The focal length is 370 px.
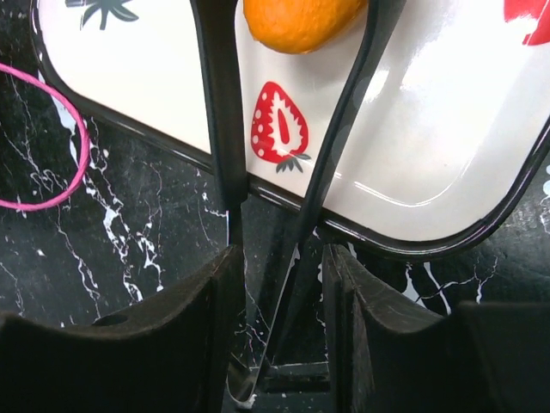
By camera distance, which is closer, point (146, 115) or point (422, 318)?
point (422, 318)

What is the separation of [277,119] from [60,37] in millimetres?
146

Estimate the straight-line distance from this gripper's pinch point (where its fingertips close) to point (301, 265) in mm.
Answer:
47

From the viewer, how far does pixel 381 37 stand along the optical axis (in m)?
0.15

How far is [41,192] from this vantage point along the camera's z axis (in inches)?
10.30

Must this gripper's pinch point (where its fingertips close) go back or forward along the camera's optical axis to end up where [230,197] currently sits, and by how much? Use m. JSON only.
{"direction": "forward", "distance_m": 0.041}

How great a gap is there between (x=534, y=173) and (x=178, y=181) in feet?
0.57

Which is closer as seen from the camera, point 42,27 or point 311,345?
point 311,345

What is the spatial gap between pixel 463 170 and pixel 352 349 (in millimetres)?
100

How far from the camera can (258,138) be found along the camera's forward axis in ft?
0.61

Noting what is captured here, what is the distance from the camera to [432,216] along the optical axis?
15.8cm

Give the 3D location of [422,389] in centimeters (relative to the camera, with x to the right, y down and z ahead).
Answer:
(2.1, 2.6, 5.1)

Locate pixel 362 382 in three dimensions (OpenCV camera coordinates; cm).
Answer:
(1.9, 3.8, 7.9)

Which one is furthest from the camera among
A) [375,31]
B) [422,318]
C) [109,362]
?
[375,31]

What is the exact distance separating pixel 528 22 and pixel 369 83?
0.06 m

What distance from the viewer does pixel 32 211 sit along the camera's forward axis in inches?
10.55

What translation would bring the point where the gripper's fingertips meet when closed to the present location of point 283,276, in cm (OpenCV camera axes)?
(0.2, 1.9, 4.9)

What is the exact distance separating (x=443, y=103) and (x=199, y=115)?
119 millimetres

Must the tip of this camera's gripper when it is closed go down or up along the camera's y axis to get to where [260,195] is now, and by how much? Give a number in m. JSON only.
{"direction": "up", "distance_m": 0.024}

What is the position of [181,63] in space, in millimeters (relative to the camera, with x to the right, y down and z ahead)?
(-48, -74, 198)

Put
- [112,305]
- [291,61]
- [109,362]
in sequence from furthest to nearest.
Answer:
[112,305], [291,61], [109,362]

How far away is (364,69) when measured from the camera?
0.16 m

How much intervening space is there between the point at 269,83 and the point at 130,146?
0.10 metres

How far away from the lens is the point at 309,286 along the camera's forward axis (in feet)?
0.63

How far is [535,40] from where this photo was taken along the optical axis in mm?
134

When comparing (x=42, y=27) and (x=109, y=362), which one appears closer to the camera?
(x=109, y=362)

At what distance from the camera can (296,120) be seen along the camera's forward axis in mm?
178
